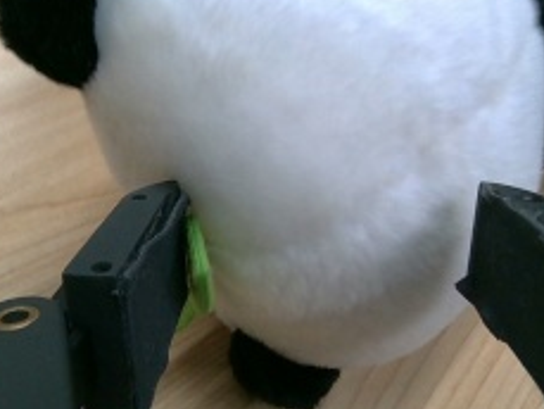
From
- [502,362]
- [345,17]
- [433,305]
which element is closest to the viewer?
[345,17]

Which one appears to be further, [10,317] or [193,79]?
[193,79]

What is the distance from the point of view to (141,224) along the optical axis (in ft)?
0.274

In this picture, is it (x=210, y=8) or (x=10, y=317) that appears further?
(x=210, y=8)

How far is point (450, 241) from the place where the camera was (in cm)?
12.4

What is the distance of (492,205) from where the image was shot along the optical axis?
0.300 ft

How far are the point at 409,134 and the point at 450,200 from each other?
0.020 meters

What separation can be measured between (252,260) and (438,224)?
0.044 metres

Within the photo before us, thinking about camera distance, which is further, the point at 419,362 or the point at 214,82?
the point at 419,362

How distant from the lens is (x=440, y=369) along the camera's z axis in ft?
0.590

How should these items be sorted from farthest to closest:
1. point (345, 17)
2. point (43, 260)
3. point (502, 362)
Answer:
point (502, 362)
point (43, 260)
point (345, 17)

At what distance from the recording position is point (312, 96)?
0.106 meters

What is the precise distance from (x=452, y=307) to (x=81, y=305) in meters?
0.099

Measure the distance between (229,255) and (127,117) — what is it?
0.131 feet

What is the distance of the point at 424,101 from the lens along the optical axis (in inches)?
4.36

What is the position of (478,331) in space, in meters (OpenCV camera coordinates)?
(0.079, 0.049, 0.195)

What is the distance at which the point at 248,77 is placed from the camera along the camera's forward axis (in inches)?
4.14

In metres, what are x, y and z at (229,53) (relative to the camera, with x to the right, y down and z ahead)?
(-0.009, -0.030, 0.104)

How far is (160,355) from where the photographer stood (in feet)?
0.274

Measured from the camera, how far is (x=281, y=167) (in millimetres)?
110

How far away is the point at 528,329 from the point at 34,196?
0.158 metres

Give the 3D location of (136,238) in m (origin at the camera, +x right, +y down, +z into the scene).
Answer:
(-0.021, 0.005, 0.079)
